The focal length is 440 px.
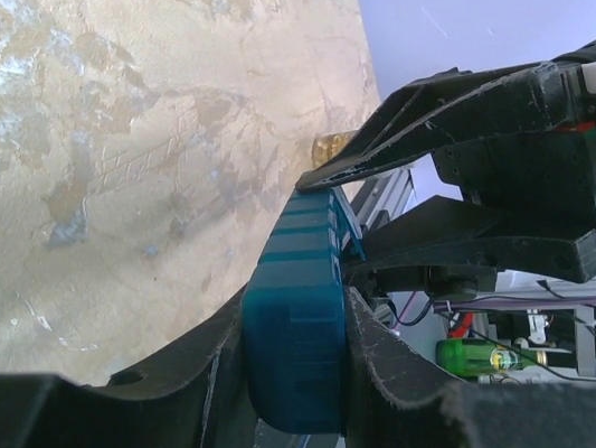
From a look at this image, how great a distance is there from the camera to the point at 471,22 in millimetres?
619

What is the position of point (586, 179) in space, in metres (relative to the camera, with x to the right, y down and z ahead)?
(0.108, -0.017, 0.156)

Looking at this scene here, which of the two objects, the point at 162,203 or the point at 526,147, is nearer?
the point at 526,147

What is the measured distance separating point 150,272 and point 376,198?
42.1 centimetres

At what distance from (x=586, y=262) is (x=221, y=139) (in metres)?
0.232

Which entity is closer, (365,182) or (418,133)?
(418,133)

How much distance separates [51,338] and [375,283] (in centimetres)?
37.2

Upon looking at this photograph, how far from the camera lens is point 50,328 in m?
0.190

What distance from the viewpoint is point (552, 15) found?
22.74 inches

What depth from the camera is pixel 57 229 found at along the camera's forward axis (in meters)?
0.197

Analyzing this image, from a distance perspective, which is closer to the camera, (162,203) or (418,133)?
(418,133)

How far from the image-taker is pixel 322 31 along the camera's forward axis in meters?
0.489

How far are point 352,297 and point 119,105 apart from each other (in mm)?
172

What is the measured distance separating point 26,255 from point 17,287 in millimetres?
13

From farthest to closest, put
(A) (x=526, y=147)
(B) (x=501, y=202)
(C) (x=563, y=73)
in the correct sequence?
1. (B) (x=501, y=202)
2. (A) (x=526, y=147)
3. (C) (x=563, y=73)

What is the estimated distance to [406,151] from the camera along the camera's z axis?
0.187 m

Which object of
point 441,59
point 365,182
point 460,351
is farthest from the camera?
point 460,351

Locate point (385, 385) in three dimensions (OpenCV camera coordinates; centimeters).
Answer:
(1.4, 2.6, 6.8)

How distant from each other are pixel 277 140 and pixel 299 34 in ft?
0.432

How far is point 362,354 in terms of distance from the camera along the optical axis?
0.285 ft

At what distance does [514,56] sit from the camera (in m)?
0.617

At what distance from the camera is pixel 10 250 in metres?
0.179

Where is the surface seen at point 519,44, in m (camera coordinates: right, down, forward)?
(0.322, -0.261, 0.608)
